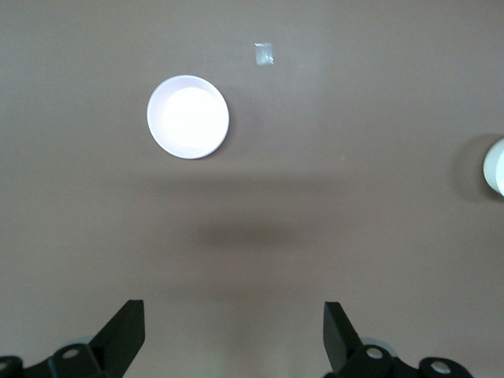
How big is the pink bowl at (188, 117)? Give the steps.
Actual span: about 12.8 cm
Edge pixels: (157, 87), (218, 147)
Apparent span = sqrt((218 - 157)^2 + (147 - 87)^2) = 86 px
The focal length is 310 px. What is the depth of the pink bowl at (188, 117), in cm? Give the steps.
Distance from the camera = focal length * actual span / apparent span = 310 * 12.8 / 86 = 46.1 cm
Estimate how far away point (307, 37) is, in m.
0.460
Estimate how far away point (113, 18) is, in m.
0.452
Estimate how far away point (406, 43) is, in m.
0.463
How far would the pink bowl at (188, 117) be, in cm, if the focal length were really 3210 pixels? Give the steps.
Distance from the camera = focal length * actual span / apparent span = 3210 * 12.8 / 86 = 477.8 cm
